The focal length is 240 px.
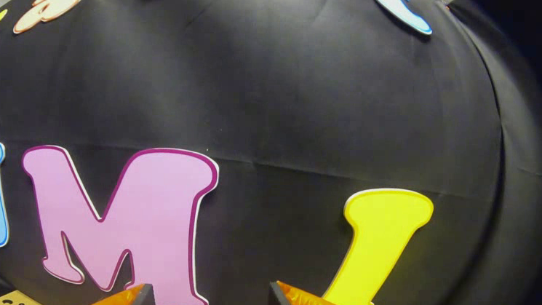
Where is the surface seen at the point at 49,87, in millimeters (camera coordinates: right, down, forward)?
(-344, -148, 242)

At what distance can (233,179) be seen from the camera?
0.278 meters

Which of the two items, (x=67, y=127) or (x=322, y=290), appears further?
(x=322, y=290)

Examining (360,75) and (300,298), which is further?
(360,75)

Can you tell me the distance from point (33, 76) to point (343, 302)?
71.8cm

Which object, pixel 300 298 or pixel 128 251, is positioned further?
pixel 128 251

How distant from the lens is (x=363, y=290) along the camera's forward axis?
1.016 ft

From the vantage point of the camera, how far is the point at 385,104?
29.9 centimetres

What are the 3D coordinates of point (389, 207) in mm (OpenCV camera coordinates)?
(174, 77, 295)

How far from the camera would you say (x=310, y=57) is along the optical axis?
287 millimetres

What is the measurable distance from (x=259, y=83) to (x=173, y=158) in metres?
0.150

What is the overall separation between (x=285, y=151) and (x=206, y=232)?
0.508 ft

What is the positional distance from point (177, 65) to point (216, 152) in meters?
0.143

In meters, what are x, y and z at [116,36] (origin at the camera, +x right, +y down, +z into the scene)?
(-0.211, -0.218, 0.259)

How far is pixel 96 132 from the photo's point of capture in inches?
10.10

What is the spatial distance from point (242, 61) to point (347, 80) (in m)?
0.139

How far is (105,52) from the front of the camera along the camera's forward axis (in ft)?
0.843

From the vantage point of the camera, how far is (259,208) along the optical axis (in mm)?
283

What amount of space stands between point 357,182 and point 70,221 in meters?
0.435

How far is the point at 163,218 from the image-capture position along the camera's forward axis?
26.8cm

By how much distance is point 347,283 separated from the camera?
304mm
